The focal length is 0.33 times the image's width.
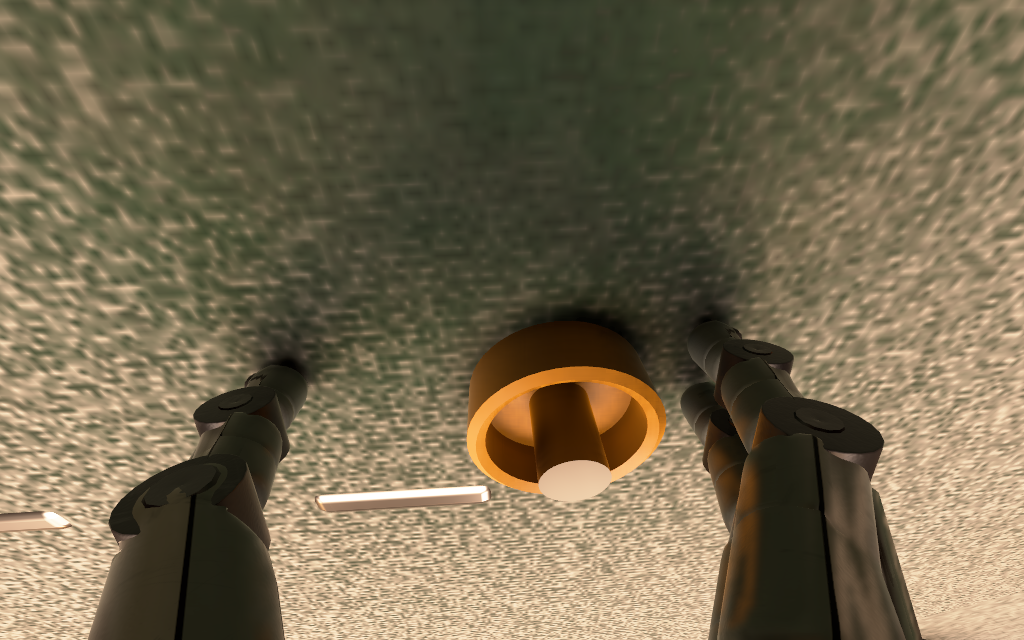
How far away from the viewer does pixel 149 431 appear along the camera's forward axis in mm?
142

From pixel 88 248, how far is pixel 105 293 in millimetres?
15

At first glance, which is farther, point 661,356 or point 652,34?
point 661,356

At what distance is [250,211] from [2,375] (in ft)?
0.375

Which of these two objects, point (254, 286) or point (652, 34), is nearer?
point (652, 34)

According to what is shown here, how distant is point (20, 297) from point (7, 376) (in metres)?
0.040

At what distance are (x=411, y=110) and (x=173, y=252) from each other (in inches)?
3.04

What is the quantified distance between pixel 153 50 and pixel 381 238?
2.21 inches

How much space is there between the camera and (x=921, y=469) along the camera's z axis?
0.189 meters

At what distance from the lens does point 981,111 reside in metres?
0.091

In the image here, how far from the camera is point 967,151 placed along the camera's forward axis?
9.7 cm

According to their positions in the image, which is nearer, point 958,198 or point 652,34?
point 652,34

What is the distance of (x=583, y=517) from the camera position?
199mm

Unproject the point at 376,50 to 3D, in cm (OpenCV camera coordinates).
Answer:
(-2.9, -5.7, 7.8)

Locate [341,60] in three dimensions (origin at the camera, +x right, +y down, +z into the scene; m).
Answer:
(-0.036, -0.055, 0.078)

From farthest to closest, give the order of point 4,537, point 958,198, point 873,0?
point 4,537, point 958,198, point 873,0

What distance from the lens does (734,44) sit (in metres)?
0.080

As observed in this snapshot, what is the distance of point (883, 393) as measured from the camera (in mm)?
152

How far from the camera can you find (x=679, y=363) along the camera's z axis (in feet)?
0.446

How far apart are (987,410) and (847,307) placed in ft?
0.371

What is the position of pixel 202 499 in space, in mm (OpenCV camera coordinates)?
(-55, 32, 66)

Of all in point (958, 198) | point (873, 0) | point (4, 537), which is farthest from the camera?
point (4, 537)

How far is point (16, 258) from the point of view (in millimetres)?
99
